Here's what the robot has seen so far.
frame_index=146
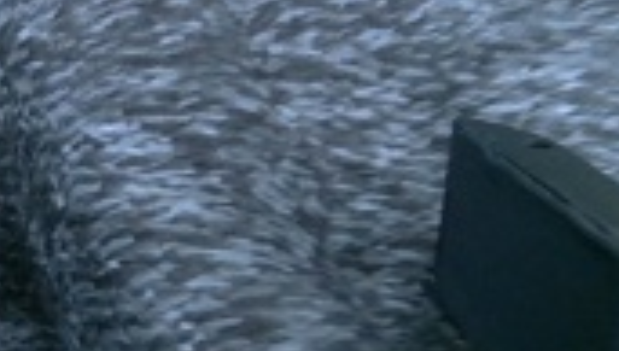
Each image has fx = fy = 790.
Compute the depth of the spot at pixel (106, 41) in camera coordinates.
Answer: Approx. 10.5 cm.
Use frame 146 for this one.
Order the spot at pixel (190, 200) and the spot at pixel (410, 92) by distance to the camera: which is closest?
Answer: The spot at pixel (190, 200).
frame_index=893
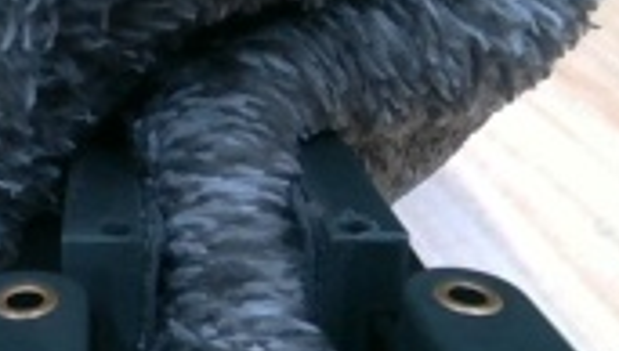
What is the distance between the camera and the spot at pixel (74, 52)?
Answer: Approx. 7.6 cm.
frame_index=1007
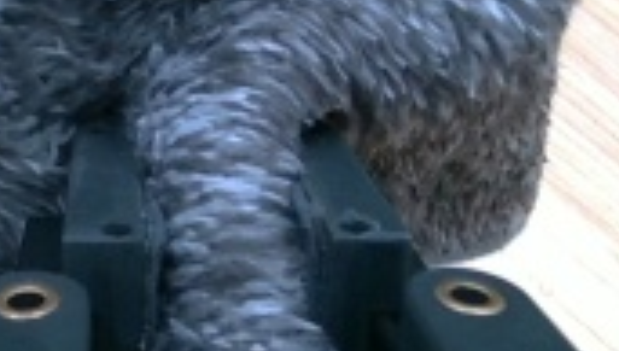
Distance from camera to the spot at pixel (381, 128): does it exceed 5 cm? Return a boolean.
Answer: True
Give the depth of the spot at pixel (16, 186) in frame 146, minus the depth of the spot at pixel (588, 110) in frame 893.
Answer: -13.1 cm.
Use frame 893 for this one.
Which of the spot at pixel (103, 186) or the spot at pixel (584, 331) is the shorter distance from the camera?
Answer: The spot at pixel (103, 186).
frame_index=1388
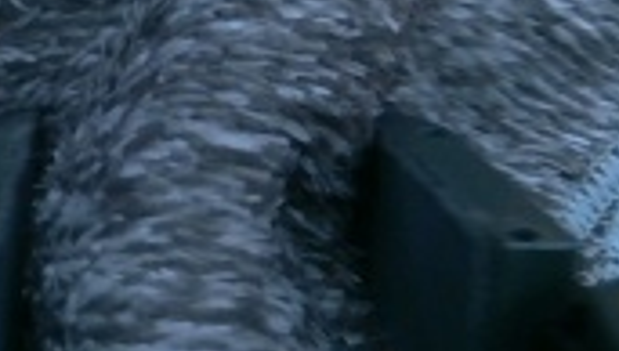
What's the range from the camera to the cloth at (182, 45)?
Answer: Approx. 8.8 cm.
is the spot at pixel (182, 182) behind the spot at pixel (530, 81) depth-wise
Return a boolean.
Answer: False
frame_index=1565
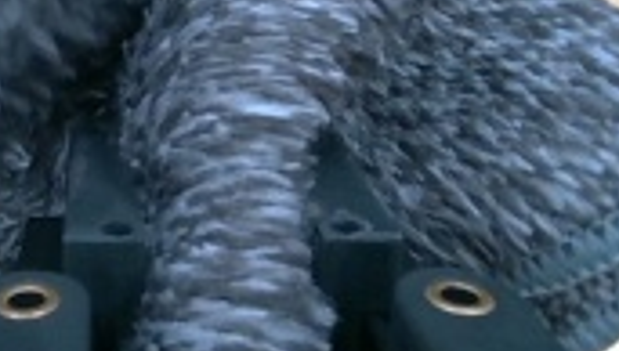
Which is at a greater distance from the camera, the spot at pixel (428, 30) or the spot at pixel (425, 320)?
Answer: The spot at pixel (428, 30).
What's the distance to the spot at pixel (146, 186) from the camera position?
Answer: Approx. 8.4 cm.
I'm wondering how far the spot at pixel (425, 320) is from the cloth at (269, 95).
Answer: Approx. 2.8 cm.
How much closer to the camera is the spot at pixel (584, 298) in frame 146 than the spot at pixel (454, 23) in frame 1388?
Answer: 3.6 cm.
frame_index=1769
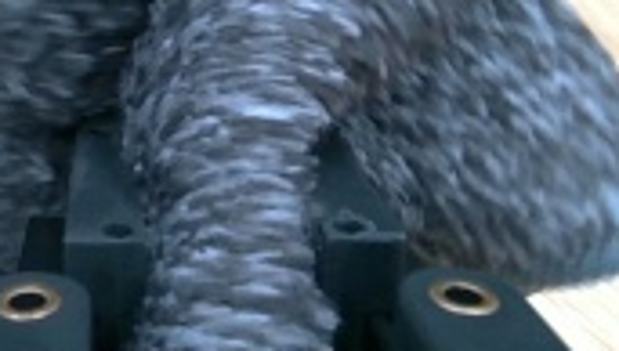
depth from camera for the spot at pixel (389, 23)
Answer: Approx. 8.9 cm.
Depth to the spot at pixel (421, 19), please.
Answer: Approx. 9.2 cm.
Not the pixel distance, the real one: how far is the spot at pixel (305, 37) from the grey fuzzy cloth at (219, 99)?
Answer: Approx. 1.2 cm.
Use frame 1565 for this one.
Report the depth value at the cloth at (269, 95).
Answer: Approx. 8.6 cm.
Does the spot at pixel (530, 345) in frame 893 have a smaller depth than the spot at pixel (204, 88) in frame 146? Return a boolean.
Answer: True
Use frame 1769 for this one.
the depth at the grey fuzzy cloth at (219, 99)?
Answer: Approx. 8.2 cm.
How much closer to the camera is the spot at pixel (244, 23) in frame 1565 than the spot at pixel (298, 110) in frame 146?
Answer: 2.4 cm.
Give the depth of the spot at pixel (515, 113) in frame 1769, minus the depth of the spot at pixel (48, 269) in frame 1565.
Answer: 2.3 cm.
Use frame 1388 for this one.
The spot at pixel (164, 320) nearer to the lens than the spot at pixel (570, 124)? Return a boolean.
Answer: True
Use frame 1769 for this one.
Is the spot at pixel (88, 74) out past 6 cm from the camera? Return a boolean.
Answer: True
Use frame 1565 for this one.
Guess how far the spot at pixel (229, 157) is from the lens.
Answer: Approx. 8.2 cm.
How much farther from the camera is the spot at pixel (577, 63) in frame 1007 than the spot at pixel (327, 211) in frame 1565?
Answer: 20.9 cm.
